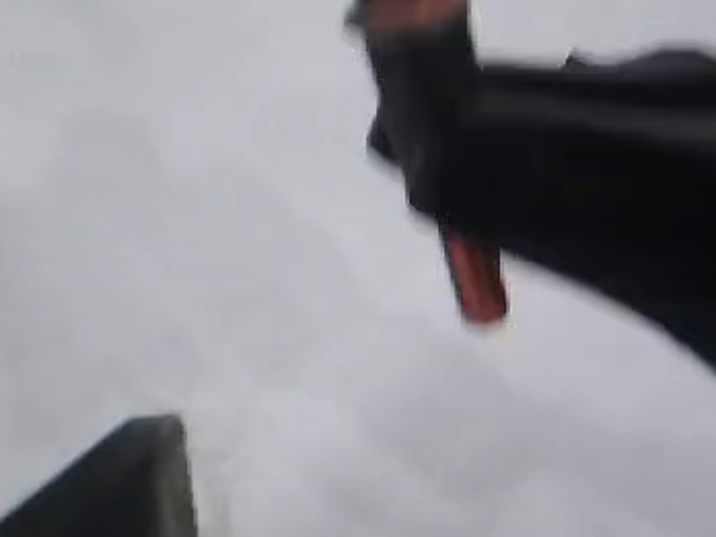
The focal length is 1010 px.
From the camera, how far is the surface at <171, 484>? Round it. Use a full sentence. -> The distance between the camera and the surface at <171, 484> comes out to 5 inches.
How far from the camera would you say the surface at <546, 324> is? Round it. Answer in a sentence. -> The z-distance from the camera to the surface at <546, 324> is 23 inches.
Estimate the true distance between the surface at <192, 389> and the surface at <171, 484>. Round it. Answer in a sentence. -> A straight line from the surface at <192, 389> to the surface at <171, 484> would be 12 inches long.
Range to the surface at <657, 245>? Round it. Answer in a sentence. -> The camera is separated from the surface at <657, 245> by 7 inches.
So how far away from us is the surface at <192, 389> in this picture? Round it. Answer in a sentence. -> The distance from the camera to the surface at <192, 389> is 16 inches.
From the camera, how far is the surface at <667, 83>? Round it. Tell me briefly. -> The surface at <667, 83> is at a depth of 8 inches.
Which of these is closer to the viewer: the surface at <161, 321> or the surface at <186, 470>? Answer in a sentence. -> Of the surface at <161, 321> and the surface at <186, 470>, the camera is closer to the surface at <186, 470>.
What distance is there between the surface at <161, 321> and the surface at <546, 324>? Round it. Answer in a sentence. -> The distance from the surface at <161, 321> to the surface at <546, 324> is 10 inches.
